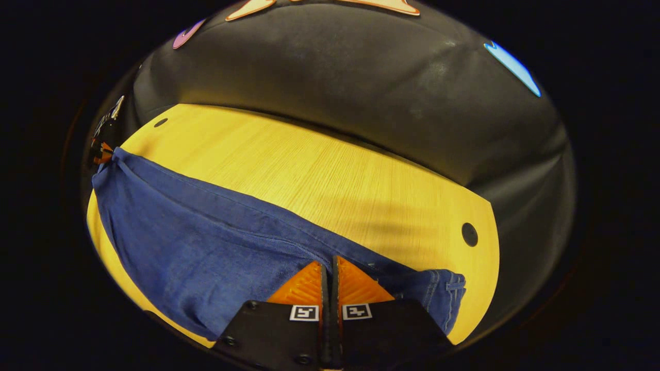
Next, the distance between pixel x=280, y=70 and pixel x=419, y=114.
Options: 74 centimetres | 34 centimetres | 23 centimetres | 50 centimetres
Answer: 23 centimetres
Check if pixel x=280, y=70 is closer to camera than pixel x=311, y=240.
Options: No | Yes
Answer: No
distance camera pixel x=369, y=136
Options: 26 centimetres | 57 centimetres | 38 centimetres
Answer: 26 centimetres
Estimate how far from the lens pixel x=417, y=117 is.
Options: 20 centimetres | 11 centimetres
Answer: 20 centimetres
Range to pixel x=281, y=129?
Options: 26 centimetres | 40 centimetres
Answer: 26 centimetres
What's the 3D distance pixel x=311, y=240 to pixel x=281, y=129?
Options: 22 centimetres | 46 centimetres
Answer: 22 centimetres
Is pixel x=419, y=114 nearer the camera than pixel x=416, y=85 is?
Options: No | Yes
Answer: No
